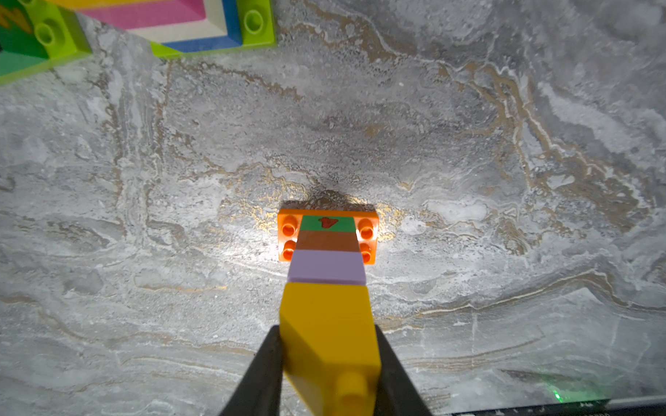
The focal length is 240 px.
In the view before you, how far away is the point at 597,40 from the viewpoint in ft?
0.427

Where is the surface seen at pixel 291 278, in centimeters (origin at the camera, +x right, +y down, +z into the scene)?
(-1.6, 2.5, 9.5)

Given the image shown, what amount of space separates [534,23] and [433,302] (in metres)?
0.169

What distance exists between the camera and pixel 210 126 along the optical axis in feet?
0.468

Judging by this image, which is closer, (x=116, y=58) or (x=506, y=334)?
(x=116, y=58)

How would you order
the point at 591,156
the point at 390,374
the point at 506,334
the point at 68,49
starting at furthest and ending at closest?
1. the point at 506,334
2. the point at 591,156
3. the point at 68,49
4. the point at 390,374

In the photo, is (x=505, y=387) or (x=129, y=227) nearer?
(x=129, y=227)

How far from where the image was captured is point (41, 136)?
0.143m

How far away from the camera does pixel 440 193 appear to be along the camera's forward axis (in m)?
0.157

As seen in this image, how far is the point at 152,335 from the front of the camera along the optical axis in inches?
7.67

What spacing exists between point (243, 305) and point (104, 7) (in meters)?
0.171

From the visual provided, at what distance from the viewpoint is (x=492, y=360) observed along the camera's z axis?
204 mm

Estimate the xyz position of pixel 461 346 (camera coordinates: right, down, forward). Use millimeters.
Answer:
(101, 102, 199)

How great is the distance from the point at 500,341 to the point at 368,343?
18.1 centimetres

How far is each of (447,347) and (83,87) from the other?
11.63 inches

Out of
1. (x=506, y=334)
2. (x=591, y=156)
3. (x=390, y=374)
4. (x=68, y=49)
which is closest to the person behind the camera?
(x=390, y=374)

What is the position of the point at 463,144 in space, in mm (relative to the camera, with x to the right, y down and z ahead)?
(78, -36, 147)

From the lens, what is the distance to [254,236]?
166mm

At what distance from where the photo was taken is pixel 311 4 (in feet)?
0.405

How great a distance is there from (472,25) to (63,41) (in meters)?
0.212

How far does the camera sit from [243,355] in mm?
202

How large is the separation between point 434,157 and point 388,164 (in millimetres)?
27

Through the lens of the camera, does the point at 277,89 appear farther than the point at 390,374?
Yes
